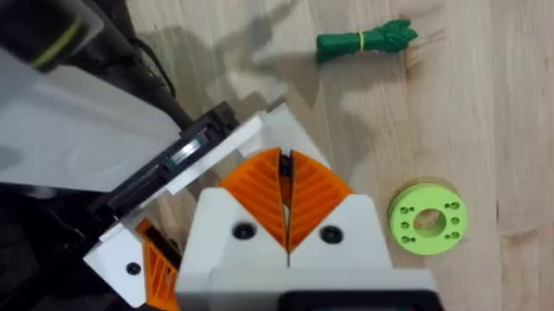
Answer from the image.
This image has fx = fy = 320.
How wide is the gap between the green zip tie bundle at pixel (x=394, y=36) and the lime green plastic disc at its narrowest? 150 millimetres
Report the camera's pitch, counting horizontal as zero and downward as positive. 74°
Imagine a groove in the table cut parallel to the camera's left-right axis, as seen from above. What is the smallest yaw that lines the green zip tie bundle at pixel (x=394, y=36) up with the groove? 8°
